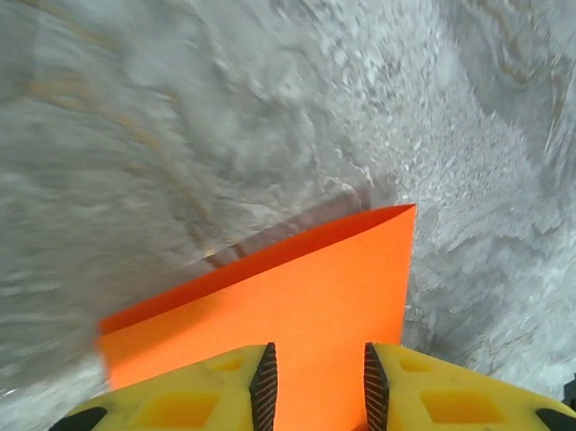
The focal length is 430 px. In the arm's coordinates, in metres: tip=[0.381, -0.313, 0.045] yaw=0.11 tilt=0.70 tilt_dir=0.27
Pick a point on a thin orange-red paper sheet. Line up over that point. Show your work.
Thin orange-red paper sheet: pixel (322, 293)
Going straight down, the gripper lands at: (252, 310)
Gap right in the picture ~ 0.024 m
Gap up in the picture ~ -0.004 m
Picture right, in the arm's axes = (cos(yaw), sin(yaw)) = (cos(0.11), sin(0.11)) = (0.994, 0.110)
Picture up, in the arm's axes = (-sin(yaw), cos(yaw)) = (-0.110, 0.994)
Move = gap right * picture right + gap up * picture up = 0.024 * (0.994, 0.110) + (-0.004) * (-0.110, 0.994) = (0.024, -0.001) m
Goal = tip + move = (0.381, -0.313) + (0.024, -0.001) = (0.405, -0.314) m
Distance to move = sqrt(0.024**2 + (-0.001)**2) = 0.024 m
Lined up before moving (within 0.02 m)? 0.024 >= 0.02, so no
